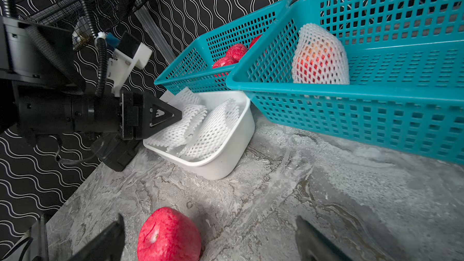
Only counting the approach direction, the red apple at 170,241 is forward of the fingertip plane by 60 mm.
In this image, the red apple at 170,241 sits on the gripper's left.
